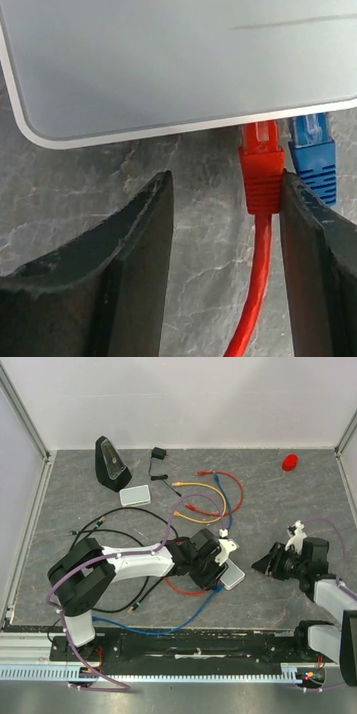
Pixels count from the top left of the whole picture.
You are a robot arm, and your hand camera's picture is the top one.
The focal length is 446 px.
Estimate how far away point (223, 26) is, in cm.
11.7
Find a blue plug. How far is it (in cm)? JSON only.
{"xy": [313, 157], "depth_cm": 14.4}
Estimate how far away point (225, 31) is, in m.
0.12
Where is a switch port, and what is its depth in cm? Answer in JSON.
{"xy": [259, 116], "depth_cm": 12.5}
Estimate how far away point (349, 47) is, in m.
0.12
